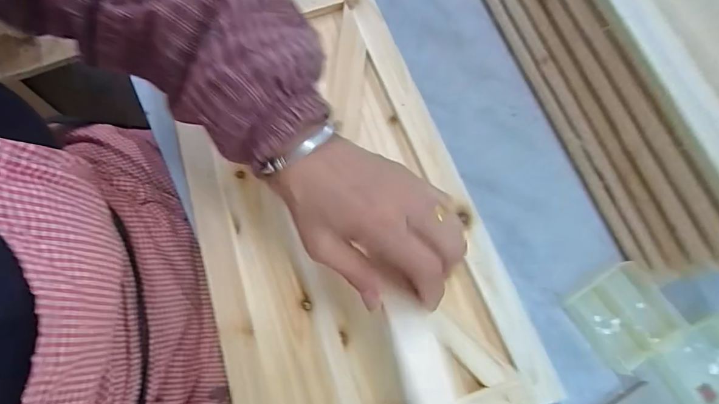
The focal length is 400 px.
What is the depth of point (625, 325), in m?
0.333
